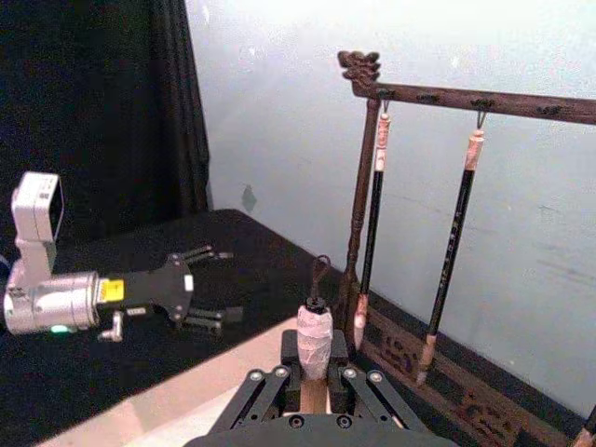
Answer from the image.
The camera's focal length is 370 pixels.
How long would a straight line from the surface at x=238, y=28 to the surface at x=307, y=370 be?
740 mm
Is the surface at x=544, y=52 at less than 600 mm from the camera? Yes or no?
yes
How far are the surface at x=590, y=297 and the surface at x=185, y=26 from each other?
922 mm
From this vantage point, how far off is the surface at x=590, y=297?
375 mm
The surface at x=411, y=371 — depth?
374 mm
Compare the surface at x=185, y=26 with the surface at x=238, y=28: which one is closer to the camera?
the surface at x=238, y=28
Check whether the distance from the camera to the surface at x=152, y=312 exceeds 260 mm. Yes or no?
yes
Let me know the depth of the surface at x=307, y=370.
142 mm
